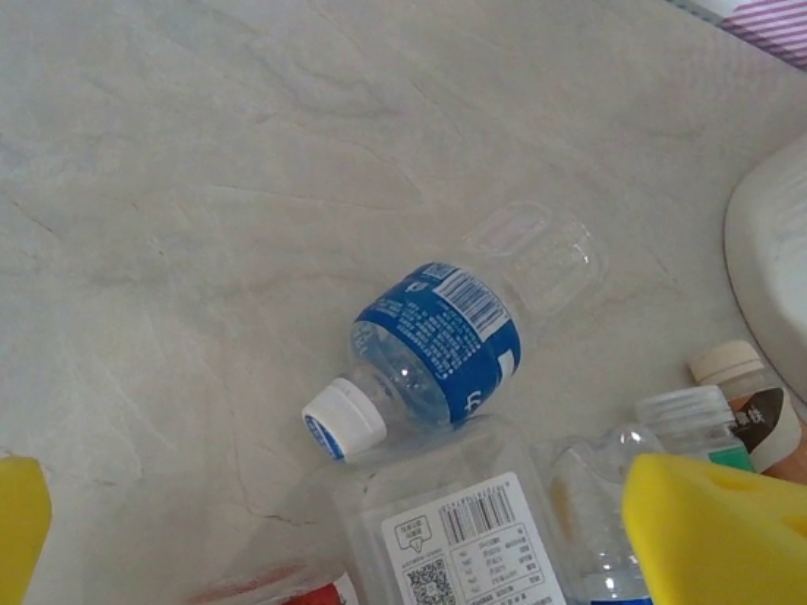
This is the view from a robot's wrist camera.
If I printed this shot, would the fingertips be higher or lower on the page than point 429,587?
Higher.
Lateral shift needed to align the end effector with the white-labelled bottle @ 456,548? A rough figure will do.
Right: 2 inches.
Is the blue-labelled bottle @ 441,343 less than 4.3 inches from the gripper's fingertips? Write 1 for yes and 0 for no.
0
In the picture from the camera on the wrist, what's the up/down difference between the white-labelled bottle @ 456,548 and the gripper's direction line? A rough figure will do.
Down: 4 inches.
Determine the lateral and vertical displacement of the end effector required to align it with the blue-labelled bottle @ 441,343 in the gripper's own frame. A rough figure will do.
Right: 2 inches, down: 2 inches.
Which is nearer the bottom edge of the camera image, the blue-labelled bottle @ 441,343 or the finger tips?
The finger tips.
